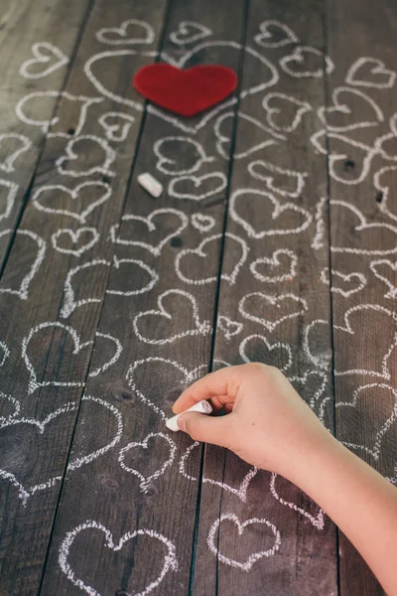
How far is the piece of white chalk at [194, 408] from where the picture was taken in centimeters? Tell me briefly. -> About 91 centimetres from the camera.
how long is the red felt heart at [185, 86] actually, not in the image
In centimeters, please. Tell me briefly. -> Maybe 12 centimetres.
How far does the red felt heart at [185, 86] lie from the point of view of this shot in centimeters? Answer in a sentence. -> I'd estimate 119 centimetres.
